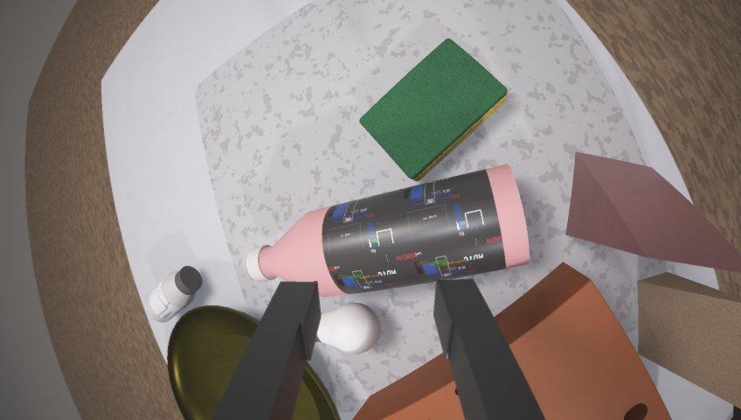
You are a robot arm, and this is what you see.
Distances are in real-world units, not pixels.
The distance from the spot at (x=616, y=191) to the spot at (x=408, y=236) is 0.125 m.
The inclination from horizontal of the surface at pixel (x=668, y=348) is 76 degrees.
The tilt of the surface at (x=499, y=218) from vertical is 89 degrees.
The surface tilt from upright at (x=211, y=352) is 88 degrees.
